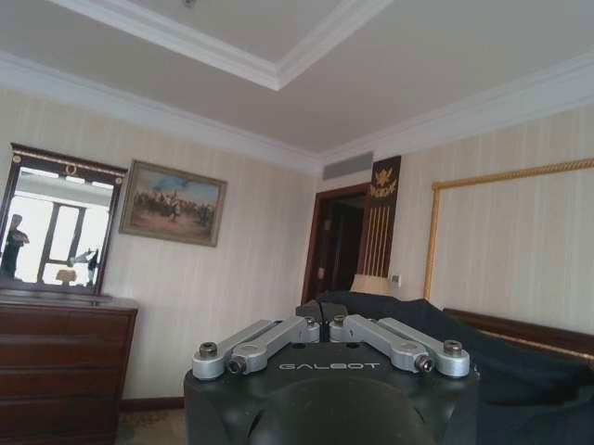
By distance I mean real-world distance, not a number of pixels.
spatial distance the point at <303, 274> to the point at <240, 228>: 0.8 metres
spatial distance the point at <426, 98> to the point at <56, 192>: 2.7 metres
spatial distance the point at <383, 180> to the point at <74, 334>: 2.4 metres
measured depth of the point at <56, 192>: 2.7 metres
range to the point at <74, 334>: 2.3 metres
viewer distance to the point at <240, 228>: 3.4 metres
